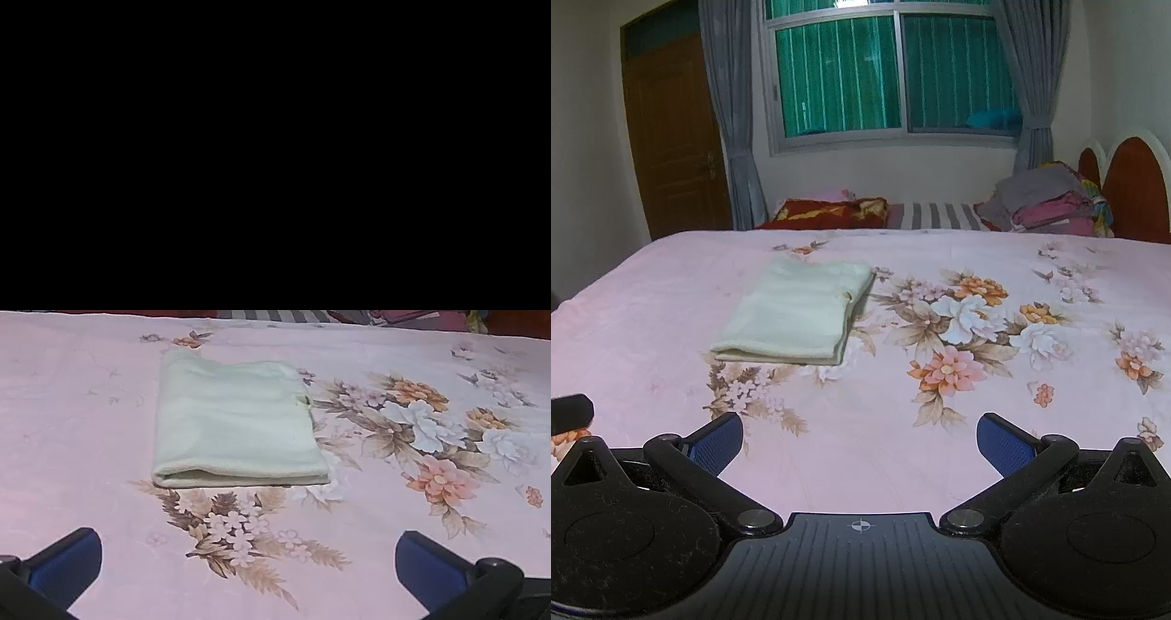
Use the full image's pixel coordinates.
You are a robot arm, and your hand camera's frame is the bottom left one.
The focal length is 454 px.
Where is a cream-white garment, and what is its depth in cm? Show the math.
Location: (234, 424)
Edges: (155, 418), (312, 418)
Apparent span = 312 - 155 = 157 px
Actual span ≈ 17.7 cm
Distance from the camera = focal length · actual span / apparent span = 454 · 17.7 / 157 = 51.2 cm
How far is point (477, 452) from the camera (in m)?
0.533
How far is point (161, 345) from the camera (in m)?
0.744
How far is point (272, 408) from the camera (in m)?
0.528
